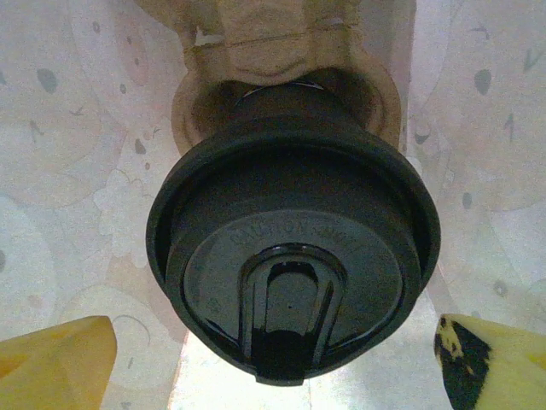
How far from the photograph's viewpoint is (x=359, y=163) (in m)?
0.10

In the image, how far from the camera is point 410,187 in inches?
3.74

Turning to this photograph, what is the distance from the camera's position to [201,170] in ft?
0.31

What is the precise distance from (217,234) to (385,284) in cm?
4.8

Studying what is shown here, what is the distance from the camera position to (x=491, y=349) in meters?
0.07

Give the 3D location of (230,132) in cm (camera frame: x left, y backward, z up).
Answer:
(1.1, -9.3, 2.0)

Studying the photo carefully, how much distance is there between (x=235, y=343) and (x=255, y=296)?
0.03 meters

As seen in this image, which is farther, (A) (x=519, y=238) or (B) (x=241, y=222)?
(A) (x=519, y=238)

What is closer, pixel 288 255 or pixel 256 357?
pixel 288 255

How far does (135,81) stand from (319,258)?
11.7 cm

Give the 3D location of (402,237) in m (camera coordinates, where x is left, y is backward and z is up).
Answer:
(-0.034, -0.087, -0.008)

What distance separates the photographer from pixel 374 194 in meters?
0.09

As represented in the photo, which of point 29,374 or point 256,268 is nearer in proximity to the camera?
point 29,374

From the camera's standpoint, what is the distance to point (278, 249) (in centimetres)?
8.6

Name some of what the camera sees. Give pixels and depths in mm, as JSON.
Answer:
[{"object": "pulp cup holder", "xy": [281, 60], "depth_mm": 135}, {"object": "takeout coffee", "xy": [292, 256], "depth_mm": 86}]

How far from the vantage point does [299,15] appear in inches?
5.00

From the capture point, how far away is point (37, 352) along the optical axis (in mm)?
70
